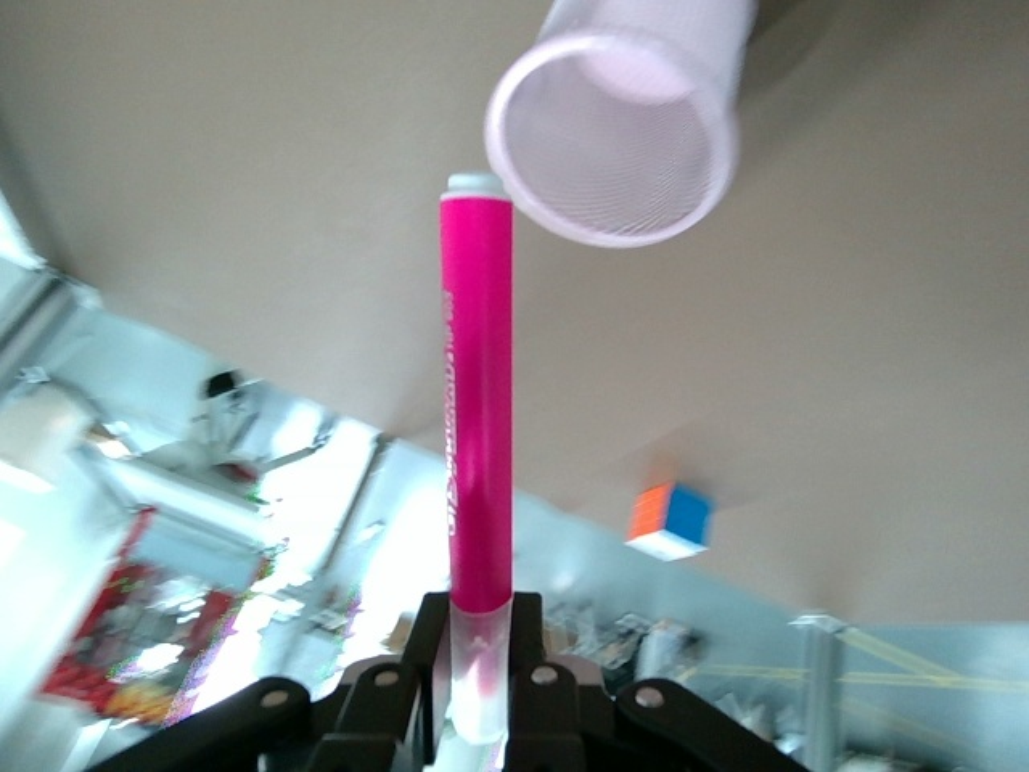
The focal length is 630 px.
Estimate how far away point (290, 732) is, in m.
0.106
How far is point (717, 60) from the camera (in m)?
0.197
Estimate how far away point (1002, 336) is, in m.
0.368
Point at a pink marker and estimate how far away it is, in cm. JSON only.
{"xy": [478, 418], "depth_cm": 12.3}
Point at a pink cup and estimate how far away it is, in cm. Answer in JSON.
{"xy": [619, 135], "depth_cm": 28.2}
